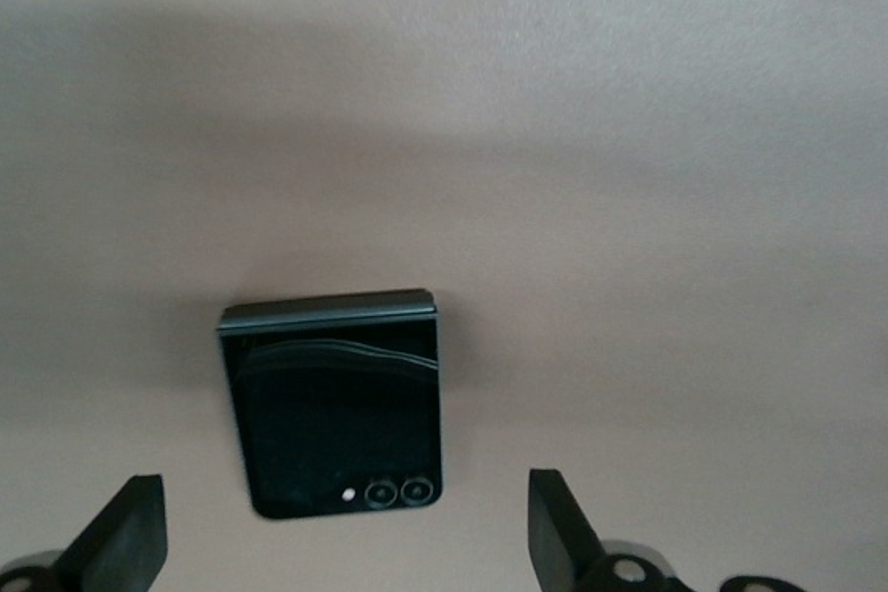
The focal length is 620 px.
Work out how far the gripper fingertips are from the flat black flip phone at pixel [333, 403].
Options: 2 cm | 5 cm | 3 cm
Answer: 5 cm
